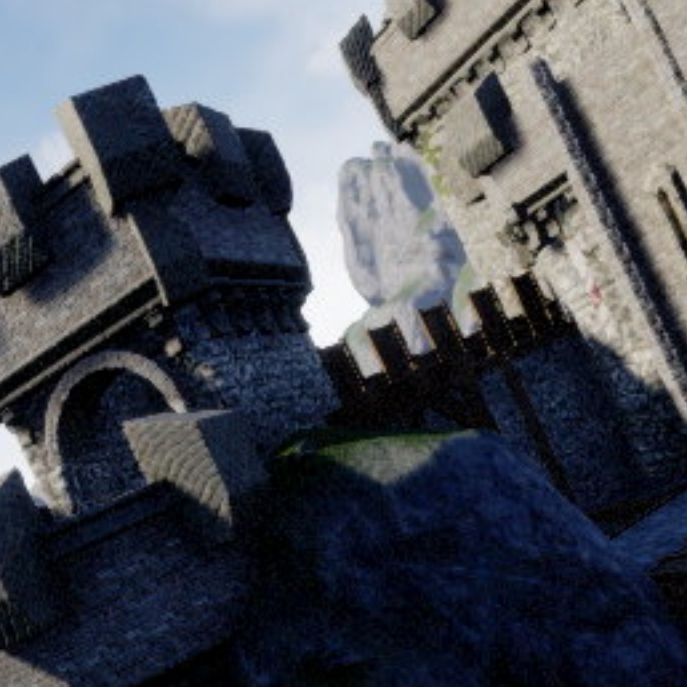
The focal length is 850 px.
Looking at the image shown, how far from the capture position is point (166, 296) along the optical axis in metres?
14.7

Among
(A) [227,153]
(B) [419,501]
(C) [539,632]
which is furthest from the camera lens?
(A) [227,153]

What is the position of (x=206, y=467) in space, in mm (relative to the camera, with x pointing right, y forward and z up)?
(-1989, 11978, -1786)

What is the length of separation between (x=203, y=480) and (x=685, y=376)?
1552 centimetres

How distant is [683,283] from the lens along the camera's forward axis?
23466 millimetres

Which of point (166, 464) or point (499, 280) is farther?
point (499, 280)

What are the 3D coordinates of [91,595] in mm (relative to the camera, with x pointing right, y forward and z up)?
(-3601, 11395, -3578)

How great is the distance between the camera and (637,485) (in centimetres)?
2517

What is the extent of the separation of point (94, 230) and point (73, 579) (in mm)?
6575

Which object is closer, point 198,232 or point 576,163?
point 198,232

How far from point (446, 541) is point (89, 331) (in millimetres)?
7376

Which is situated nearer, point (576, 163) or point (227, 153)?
point (227, 153)

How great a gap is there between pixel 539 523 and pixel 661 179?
12.1 metres

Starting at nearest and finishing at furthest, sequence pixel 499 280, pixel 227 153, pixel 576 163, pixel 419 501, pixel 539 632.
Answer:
pixel 539 632 < pixel 419 501 < pixel 227 153 < pixel 576 163 < pixel 499 280

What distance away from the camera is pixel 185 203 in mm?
15824

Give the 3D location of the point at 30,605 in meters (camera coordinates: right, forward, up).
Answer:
(-4.19, 10.50, -3.48)

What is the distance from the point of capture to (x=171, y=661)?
11508mm

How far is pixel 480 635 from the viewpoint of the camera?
12.0 m

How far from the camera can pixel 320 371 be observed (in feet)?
63.1

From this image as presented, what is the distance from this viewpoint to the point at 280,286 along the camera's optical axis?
721 inches

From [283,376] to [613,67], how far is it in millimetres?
11961

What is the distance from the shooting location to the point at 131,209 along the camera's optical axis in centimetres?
1482

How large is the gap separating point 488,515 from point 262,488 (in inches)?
144
